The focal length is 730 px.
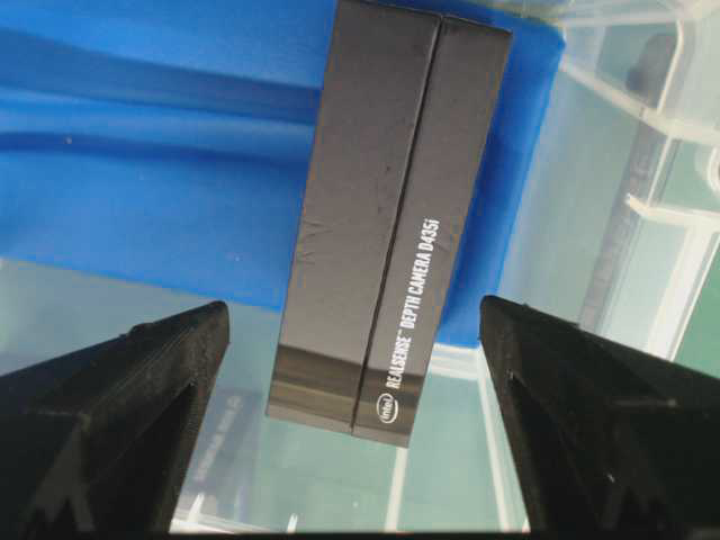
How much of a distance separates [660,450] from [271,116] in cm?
24.4

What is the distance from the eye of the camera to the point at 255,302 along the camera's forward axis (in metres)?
0.329

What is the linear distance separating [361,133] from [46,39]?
147mm

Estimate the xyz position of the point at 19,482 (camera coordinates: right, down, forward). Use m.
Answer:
(-0.033, 0.020, 0.072)

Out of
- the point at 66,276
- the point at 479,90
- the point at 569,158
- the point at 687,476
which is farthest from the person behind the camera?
the point at 66,276

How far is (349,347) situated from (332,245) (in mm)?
36

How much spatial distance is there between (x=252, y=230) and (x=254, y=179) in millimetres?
23

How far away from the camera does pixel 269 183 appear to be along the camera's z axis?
30.9 cm

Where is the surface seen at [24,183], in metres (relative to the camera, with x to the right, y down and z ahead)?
(-0.138, -0.041, 0.304)

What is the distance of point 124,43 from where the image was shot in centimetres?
28.3

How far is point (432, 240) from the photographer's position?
0.226 m

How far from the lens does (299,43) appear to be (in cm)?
28.5

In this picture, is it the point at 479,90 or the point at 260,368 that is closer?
the point at 479,90

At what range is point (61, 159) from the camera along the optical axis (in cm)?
30.2

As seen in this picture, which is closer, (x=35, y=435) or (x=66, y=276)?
(x=35, y=435)

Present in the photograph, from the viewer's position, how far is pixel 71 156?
30.2 centimetres

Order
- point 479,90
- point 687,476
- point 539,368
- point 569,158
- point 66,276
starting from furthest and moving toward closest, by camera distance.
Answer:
point 66,276 → point 569,158 → point 479,90 → point 539,368 → point 687,476

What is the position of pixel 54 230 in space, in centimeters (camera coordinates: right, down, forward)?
(-13.0, -2.2, 31.4)

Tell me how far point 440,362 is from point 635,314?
0.155 metres

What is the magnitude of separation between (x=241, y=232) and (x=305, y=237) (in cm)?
9.4

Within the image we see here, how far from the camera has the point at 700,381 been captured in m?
0.093

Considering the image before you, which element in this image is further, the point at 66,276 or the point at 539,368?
the point at 66,276

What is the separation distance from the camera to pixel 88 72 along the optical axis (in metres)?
0.288
